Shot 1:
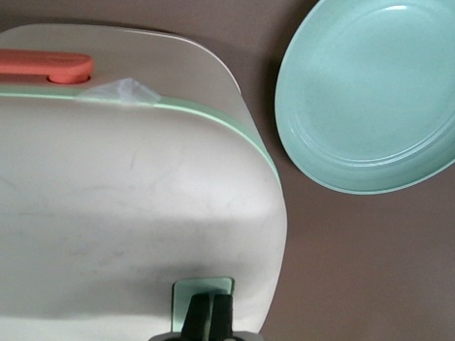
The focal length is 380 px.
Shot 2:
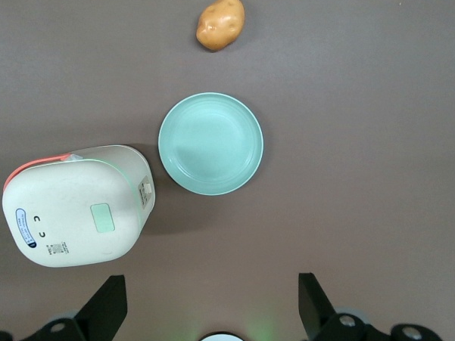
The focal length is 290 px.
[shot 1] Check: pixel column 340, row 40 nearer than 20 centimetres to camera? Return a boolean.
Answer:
false
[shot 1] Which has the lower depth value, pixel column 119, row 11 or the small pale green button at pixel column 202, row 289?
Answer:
the small pale green button at pixel column 202, row 289
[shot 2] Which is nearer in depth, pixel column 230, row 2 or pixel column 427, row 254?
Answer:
pixel column 230, row 2
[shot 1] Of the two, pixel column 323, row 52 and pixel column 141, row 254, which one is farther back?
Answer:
pixel column 323, row 52
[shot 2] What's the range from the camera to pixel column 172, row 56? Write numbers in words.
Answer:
fifty-three centimetres
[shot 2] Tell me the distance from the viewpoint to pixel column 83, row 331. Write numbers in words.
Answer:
ten centimetres
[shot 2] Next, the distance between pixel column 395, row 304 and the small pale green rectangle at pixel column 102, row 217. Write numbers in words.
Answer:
sixty-nine centimetres
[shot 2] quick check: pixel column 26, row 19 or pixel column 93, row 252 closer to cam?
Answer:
pixel column 93, row 252
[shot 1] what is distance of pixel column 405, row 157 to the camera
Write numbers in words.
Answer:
thirty-four centimetres
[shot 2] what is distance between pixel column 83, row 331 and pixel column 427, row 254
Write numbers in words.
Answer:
seventy-six centimetres
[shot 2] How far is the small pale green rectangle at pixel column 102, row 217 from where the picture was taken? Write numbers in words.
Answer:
forty-two centimetres
